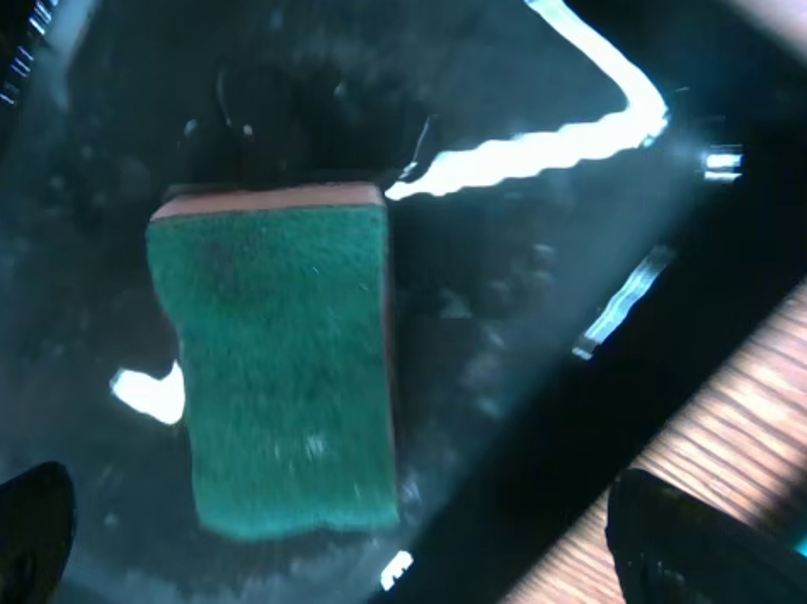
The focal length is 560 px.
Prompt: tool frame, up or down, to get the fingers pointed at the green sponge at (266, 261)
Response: up

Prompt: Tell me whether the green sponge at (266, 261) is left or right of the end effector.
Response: left

